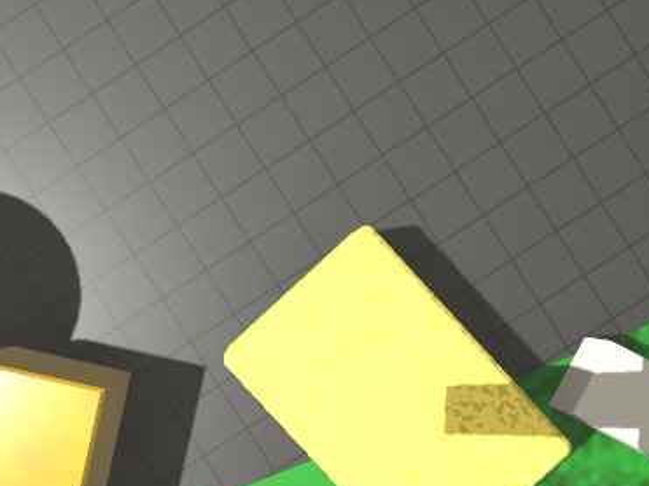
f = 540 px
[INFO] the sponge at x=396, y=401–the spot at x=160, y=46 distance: 164 mm
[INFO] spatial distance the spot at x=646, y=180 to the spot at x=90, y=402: 229 mm
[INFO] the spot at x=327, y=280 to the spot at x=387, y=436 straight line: 58 mm
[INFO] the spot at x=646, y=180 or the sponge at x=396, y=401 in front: the sponge at x=396, y=401
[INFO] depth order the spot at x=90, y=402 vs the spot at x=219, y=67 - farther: the spot at x=219, y=67
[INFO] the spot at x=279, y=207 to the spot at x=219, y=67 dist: 60 mm
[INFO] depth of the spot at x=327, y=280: 191 mm
